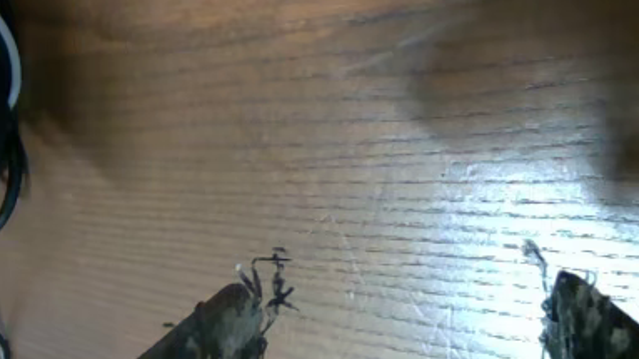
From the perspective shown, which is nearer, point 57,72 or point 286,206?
point 286,206

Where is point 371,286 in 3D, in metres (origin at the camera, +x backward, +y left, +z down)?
(-0.151, -0.015, 0.029)

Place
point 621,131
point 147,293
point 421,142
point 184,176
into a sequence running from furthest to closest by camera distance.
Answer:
point 147,293
point 184,176
point 421,142
point 621,131

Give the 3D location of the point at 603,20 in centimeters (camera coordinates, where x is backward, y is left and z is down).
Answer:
(-9.5, -5.4, -3.0)

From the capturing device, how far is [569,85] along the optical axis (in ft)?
0.34

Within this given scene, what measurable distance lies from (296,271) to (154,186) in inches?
2.33

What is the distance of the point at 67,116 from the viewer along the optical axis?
0.669ft

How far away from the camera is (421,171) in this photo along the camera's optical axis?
12.9 cm

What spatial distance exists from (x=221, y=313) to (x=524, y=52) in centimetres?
7.6

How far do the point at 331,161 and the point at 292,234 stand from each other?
2.9cm

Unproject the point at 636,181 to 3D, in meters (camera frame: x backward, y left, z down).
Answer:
(-0.102, -0.063, 0.001)

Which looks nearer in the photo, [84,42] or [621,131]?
[621,131]

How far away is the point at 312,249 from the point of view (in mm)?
159

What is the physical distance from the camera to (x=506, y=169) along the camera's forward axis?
117 mm

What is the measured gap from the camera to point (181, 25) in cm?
15.7

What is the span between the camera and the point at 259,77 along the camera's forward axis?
0.15 meters

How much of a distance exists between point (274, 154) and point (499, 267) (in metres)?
0.07

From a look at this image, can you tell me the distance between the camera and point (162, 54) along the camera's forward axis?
0.17m

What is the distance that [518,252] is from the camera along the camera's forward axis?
12.2 centimetres

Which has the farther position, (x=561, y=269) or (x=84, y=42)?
(x=84, y=42)

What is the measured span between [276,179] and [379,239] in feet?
0.12

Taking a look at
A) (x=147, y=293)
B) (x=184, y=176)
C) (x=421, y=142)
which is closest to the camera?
(x=421, y=142)
